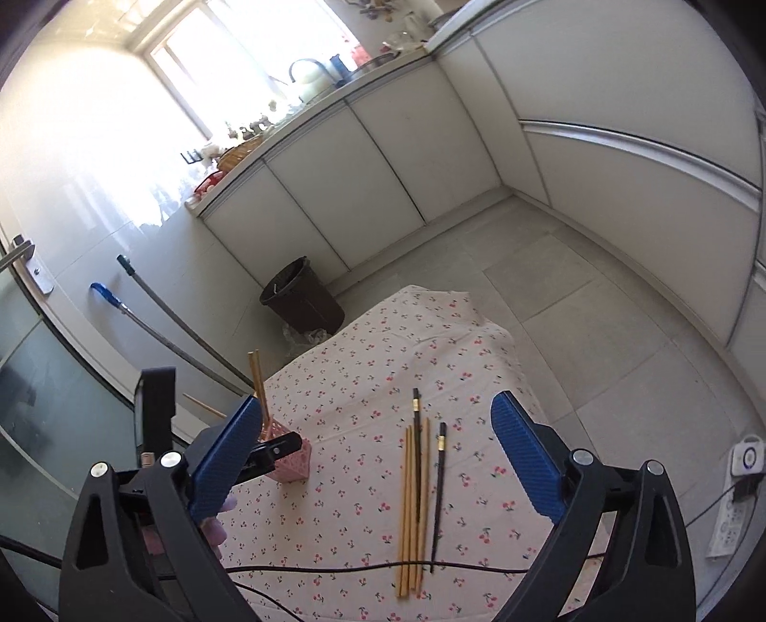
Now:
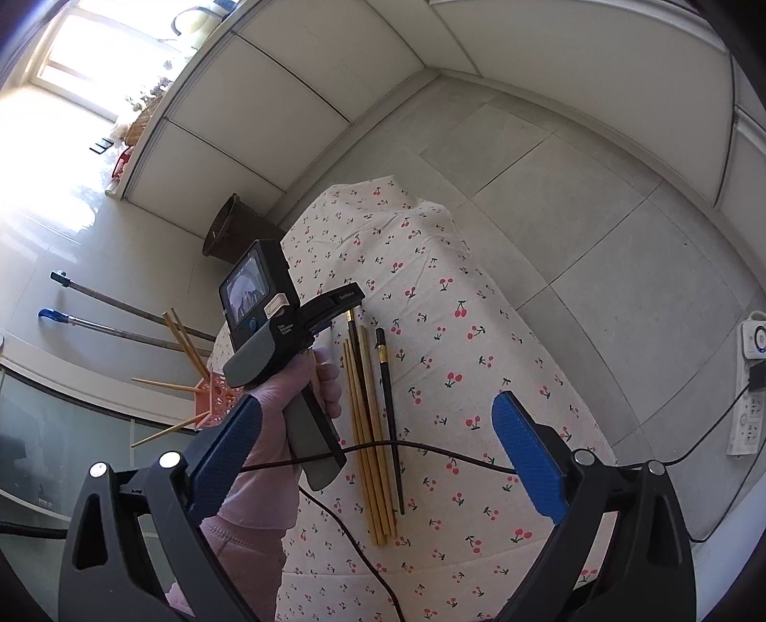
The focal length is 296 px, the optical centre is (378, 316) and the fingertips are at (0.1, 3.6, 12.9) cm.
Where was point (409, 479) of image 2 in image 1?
[444, 544]
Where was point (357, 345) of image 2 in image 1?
[419, 432]
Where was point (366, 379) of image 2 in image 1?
[422, 461]
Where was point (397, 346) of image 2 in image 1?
[455, 439]
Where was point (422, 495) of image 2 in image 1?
[453, 558]
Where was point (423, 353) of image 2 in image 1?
[478, 449]
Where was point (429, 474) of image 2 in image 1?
[463, 542]
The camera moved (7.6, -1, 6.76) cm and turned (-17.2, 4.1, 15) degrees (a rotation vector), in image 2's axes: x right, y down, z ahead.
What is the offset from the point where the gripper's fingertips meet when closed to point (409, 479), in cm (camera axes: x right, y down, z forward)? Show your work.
Match in image 1: (444, 544)
Lens distortion: too large to triangulate
Depth ≈ 24.7 cm
Right of the camera ≈ 2.9 cm
Down from the camera ≈ 15.4 cm
Offset = (right, down, depth) - fingertips = (2.9, 15.4, 24.7) - (0.1, 3.6, 12.9) = (2.8, 11.8, 11.8) cm
Is that point where the fingertips would close? no
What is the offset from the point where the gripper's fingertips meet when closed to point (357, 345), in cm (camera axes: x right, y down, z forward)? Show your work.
Match in image 1: (419, 432)
Lens distortion: too large to triangulate
Depth ≈ 34.2 cm
Right of the camera = (x - centre x) * depth / focal length = (357 - 378) * 34.2 / 296 = -2.4 cm
Down from the camera = (y - centre y) * depth / focal length = (345 - 316) * 34.2 / 296 = 3.4 cm
Offset = (right, down, depth) - fingertips = (-2.4, 3.4, 34.2) - (0.1, 3.6, 12.9) = (-2.5, -0.2, 21.3) cm
Is that point where the fingertips would close? no
